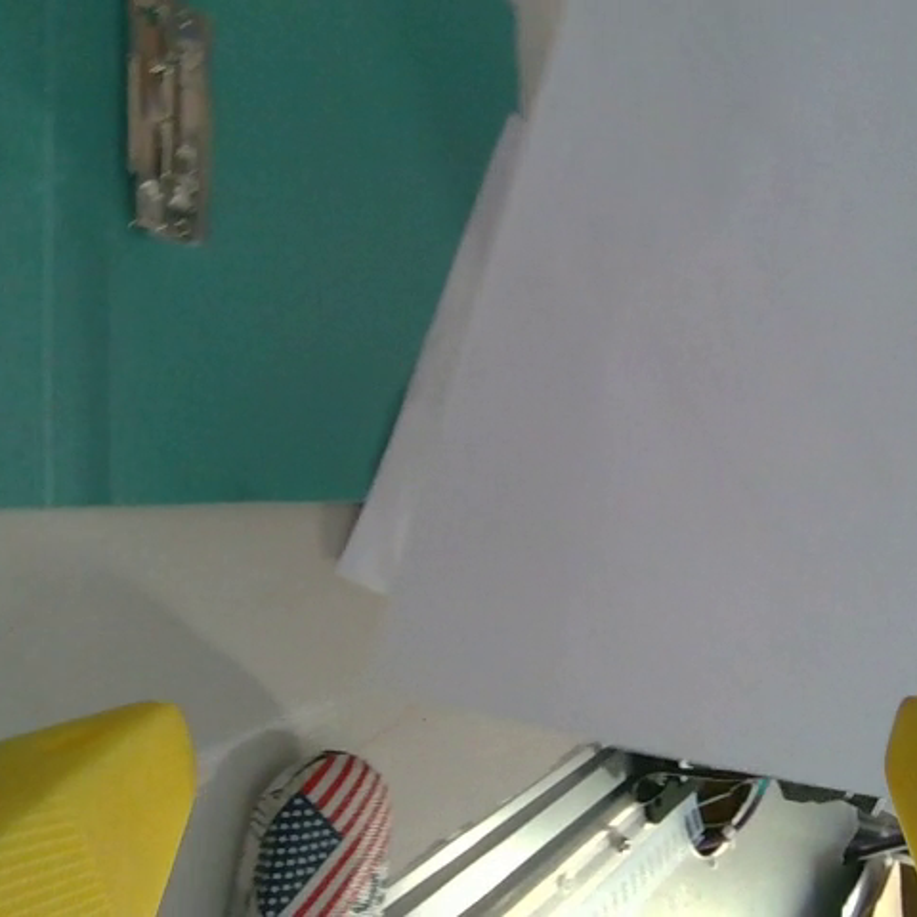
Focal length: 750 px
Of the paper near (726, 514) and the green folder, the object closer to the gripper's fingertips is the paper.
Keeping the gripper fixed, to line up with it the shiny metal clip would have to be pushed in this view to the right.
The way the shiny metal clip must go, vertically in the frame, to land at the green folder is down.
